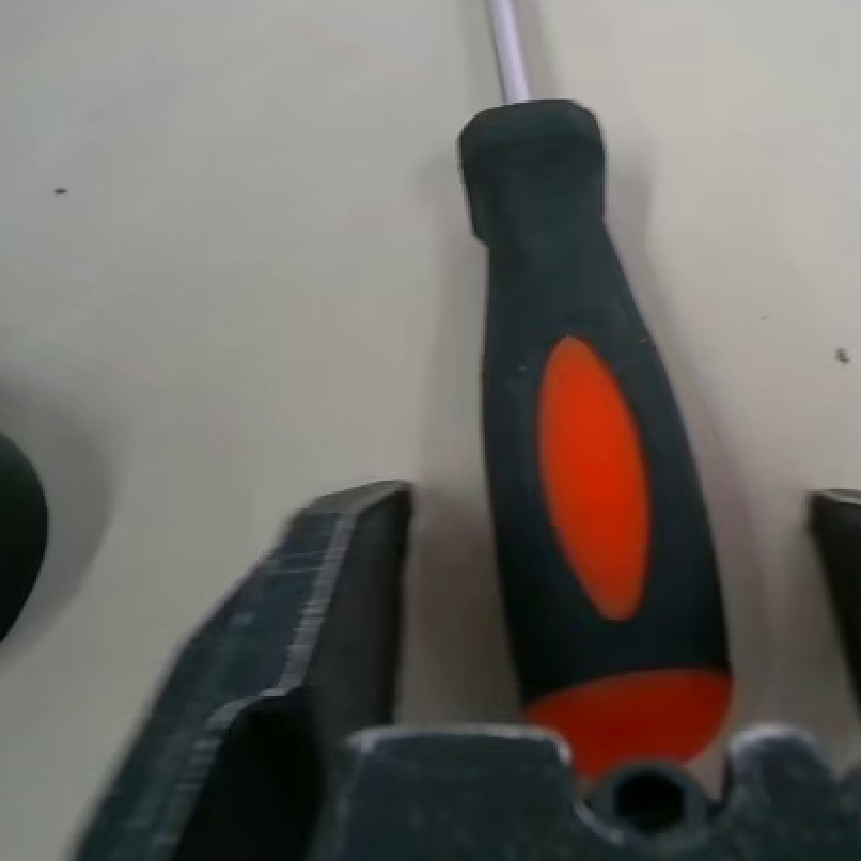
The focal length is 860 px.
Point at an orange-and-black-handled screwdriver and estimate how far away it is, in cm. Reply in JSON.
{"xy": [597, 501], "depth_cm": 9.2}
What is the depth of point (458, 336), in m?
0.12
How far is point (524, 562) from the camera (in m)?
0.09
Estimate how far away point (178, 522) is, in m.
0.11
